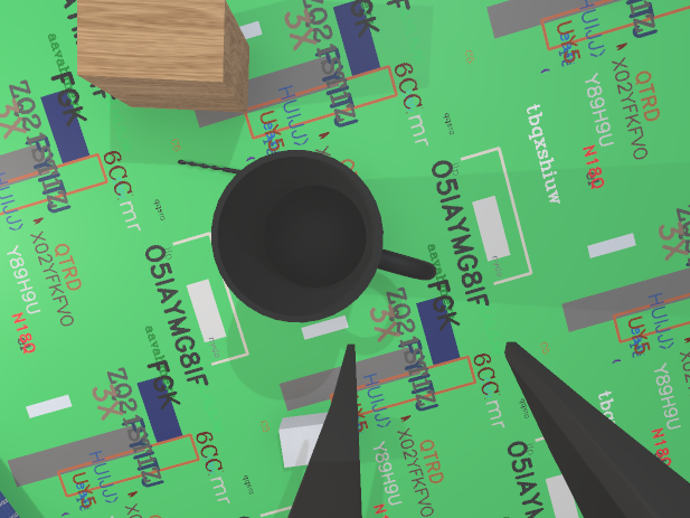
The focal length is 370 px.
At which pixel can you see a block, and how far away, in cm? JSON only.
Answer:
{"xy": [300, 438], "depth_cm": 26.0}

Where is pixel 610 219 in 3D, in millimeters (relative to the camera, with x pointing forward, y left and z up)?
(266, -191, 28)

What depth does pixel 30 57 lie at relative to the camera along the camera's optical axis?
0.858 ft

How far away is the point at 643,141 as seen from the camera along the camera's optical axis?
0.26 m

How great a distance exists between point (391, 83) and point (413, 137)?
0.04m

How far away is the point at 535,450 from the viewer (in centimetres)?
27.6

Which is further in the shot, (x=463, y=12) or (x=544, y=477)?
(x=544, y=477)

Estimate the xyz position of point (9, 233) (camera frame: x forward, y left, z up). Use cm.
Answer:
(26.9, 24.4, 1.9)

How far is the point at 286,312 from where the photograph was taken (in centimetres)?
17.6

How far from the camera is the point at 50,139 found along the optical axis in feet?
0.87

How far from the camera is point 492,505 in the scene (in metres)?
0.28

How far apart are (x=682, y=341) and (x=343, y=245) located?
25.9 cm

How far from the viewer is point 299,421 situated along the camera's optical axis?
26.8 cm

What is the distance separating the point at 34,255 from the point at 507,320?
0.35m

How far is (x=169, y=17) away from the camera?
8.21 inches

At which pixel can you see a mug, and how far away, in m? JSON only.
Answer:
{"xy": [302, 237], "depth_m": 0.264}

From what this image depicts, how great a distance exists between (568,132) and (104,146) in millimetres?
331
